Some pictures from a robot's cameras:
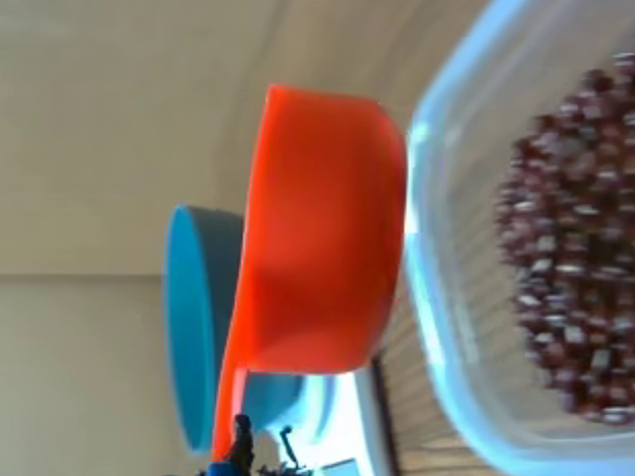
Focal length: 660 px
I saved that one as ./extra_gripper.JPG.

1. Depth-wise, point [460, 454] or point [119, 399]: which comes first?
point [460, 454]
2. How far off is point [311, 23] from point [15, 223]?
0.623m
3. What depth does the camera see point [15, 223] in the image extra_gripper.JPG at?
0.930m
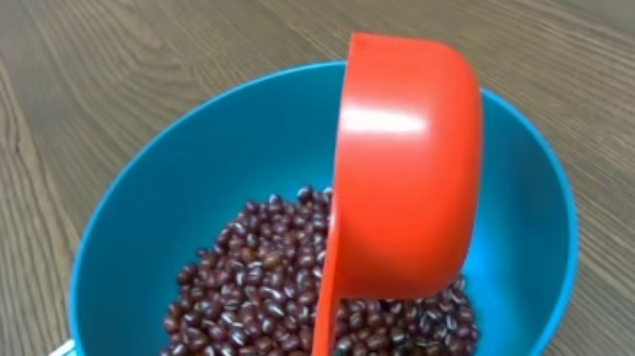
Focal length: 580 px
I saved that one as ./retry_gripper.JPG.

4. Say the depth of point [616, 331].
0.249m
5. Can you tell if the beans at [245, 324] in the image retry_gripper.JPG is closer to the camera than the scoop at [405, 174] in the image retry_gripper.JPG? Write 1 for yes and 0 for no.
0
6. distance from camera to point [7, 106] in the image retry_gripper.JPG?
0.470m
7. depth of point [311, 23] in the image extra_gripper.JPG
0.507m
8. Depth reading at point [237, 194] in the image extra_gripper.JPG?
0.710m
